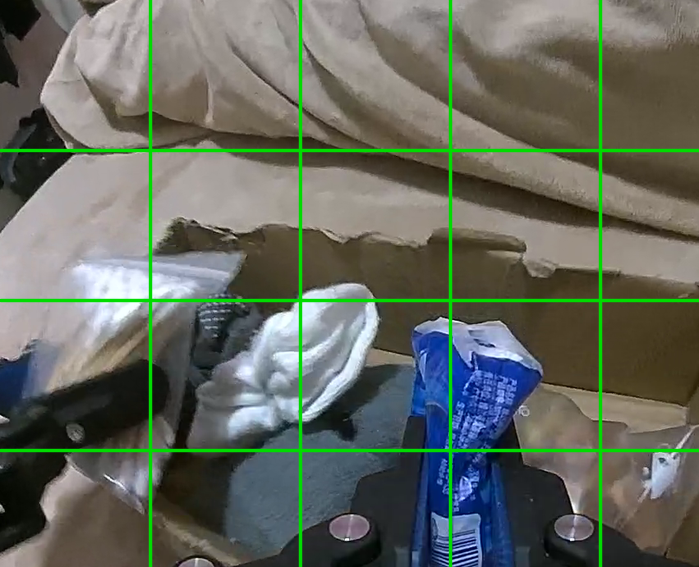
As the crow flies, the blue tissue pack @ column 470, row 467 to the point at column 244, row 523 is 8.8 cm.
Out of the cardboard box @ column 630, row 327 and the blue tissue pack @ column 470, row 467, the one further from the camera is the cardboard box.
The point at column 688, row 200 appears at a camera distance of 22.4 cm.
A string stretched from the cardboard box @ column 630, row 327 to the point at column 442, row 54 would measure 18.5 cm.
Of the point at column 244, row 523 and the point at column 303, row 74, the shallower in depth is the point at column 244, row 523.
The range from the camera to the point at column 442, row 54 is 26.1 cm.
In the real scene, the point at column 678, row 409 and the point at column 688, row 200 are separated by 12.4 cm, point to point.
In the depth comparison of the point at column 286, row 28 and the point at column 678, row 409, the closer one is the point at column 678, row 409.
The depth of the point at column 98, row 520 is 22.5 cm.
